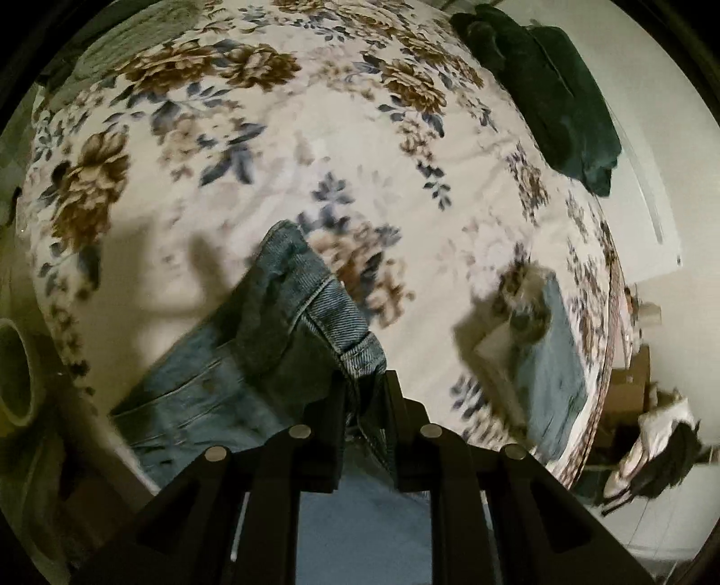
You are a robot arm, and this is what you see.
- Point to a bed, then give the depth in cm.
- 279,149, 29.0 cm
